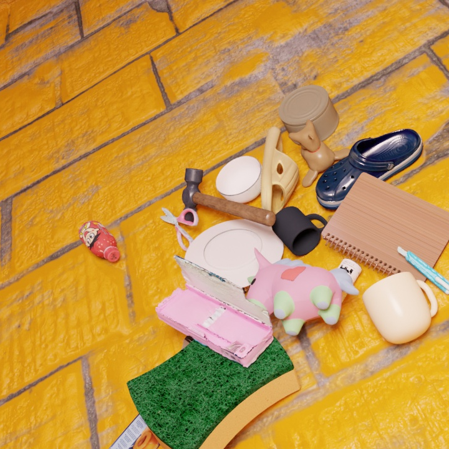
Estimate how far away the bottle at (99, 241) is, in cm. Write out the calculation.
Opposite edges: (84, 223), (118, 261)
Real size ≈ 12.1 cm
Apparent size = √((118 - 84)² + (261 - 223)²) = 51 px
Focal length ≈ 570 px
Distance = focal length × real size / apparent size = 570 × 12.1 / 51 = 135.2 cm
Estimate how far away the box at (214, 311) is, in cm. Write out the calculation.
Opposite edges: (174, 290), (271, 343)
Real size ≈ 19.3 cm
Apparent size = √((271 - 174)² + (343 - 290)²) = 111 px
Distance = focal length × real size / apparent size = 570 × 19.3 / 111 = 99.1 cm
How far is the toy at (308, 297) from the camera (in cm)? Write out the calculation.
Opposite edges: (257, 271), (358, 294)
Real size ≈ 18.5 cm
Apparent size = √((358 - 257)² + (294 - 271)²) = 104 px
Distance = focal length × real size / apparent size = 570 × 18.5 / 104 = 101.4 cm
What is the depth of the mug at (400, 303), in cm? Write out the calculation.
Opposite edges: (386, 277), (418, 337)
Real size ≈ 11.5 cm
Apparent size = √((418 - 386)² + (337 - 277)²) = 68 px
Distance = focal length × real size / apparent size = 570 × 11.5 / 68 = 96.4 cm
